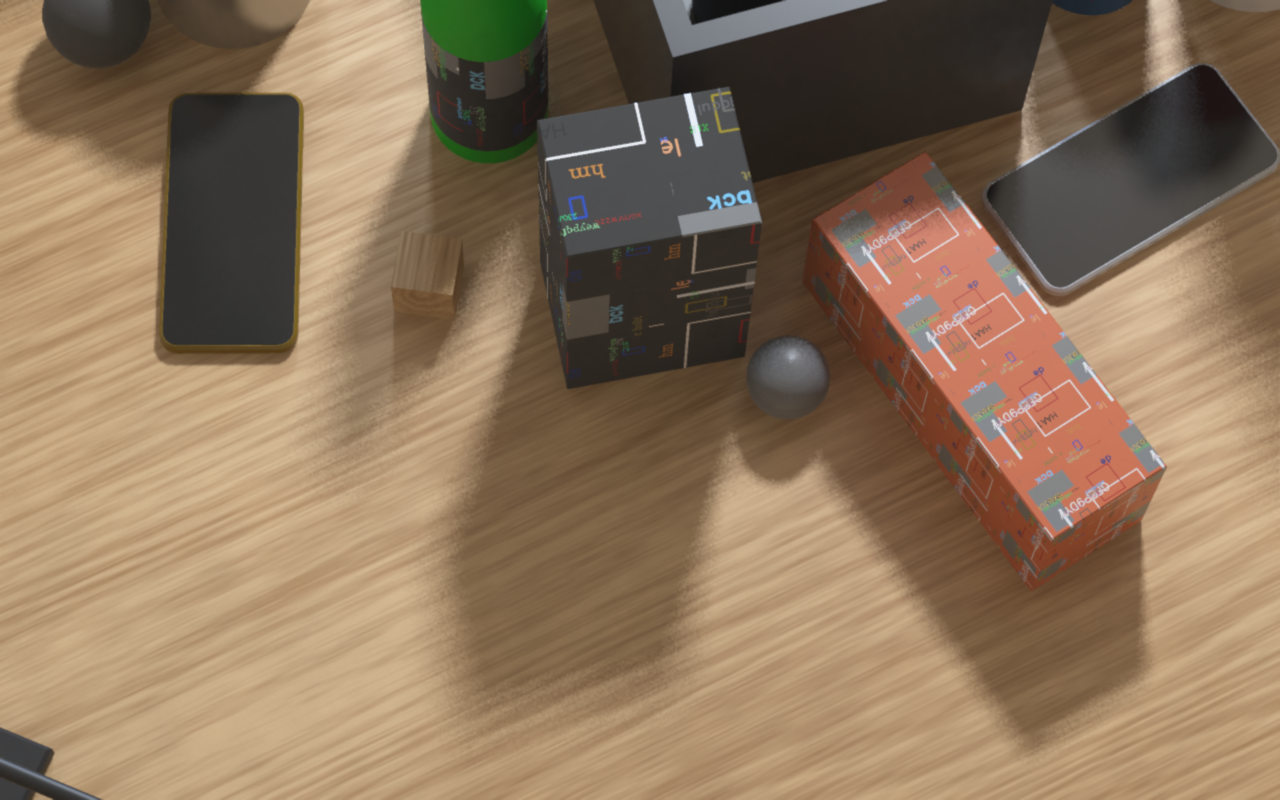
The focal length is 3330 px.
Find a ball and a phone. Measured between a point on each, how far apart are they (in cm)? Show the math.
Ball: pixel (788, 377), depth ≈ 167.0 cm
Phone: pixel (1130, 179), depth ≈ 175.0 cm
Gap across the image ≈ 21.1 cm
Depth gap = 175.0 - 167.0 = 8.0 cm
Distance = √(gap across the image² + depth gap²) = √(21.1² + 8.0²) = 22.6 cm
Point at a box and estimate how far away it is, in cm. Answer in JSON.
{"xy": [647, 236], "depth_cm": 155.9}
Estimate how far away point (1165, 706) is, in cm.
165.3
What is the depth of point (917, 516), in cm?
168.8
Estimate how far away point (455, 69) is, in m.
1.663
